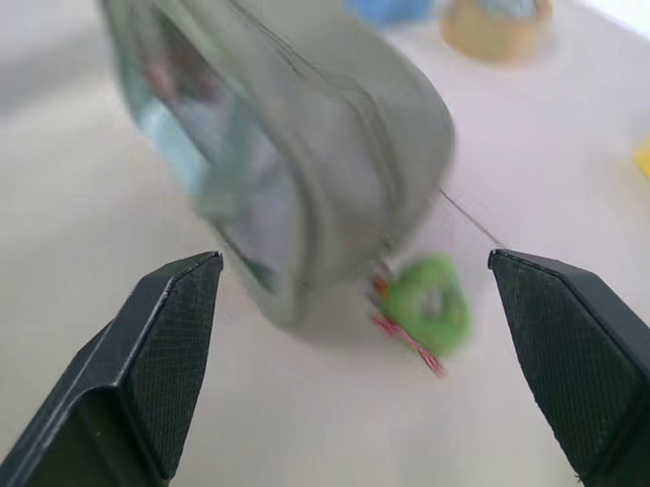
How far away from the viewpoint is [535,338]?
8.1cm

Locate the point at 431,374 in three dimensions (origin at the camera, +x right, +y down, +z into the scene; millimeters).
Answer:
(65, 77, 235)

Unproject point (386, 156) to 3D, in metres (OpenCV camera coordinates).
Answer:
(0.028, -0.036, 0.168)

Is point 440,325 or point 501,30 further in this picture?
point 501,30

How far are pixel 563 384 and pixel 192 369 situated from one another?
70mm

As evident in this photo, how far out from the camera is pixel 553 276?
77 mm

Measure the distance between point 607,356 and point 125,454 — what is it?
75 mm

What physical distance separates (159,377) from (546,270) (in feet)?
0.245

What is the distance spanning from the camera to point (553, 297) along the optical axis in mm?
76

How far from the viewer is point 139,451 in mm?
62

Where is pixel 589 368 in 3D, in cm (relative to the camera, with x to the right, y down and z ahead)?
(4.4, 2.1, 6.5)

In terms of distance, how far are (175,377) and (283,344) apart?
176mm

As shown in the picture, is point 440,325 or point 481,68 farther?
point 481,68

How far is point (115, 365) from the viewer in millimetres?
57

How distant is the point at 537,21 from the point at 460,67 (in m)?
0.119

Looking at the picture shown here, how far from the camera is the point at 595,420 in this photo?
0.064m

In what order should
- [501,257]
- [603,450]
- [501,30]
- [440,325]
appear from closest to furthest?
1. [603,450]
2. [501,257]
3. [440,325]
4. [501,30]

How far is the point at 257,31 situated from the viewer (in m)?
0.168

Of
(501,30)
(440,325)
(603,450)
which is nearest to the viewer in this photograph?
(603,450)

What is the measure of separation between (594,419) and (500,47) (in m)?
0.462

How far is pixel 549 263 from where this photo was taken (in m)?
0.084

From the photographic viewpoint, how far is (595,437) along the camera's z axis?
0.064m
